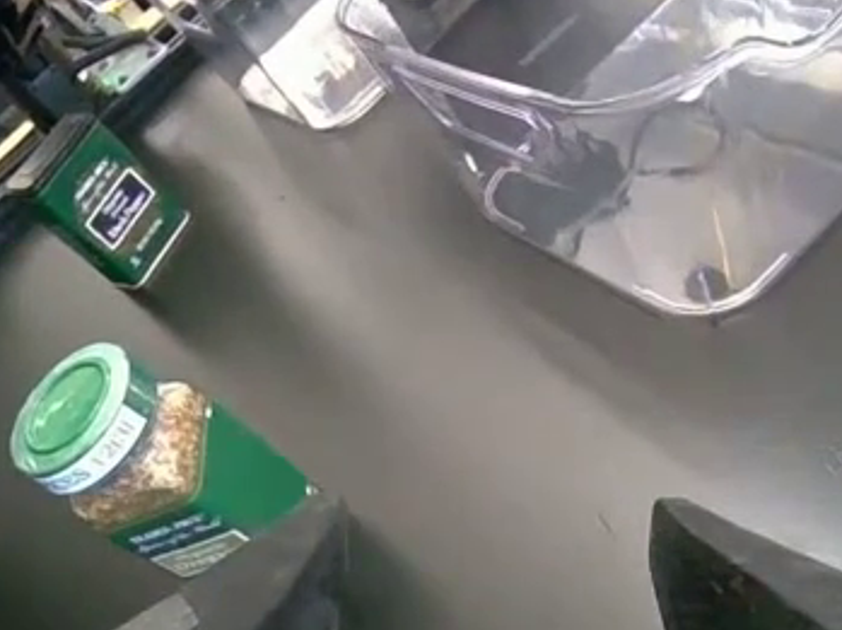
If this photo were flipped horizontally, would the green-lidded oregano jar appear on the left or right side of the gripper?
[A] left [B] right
[B]
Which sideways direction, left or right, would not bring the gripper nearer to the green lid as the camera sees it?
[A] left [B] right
[B]
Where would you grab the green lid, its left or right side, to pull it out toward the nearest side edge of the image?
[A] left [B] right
[A]
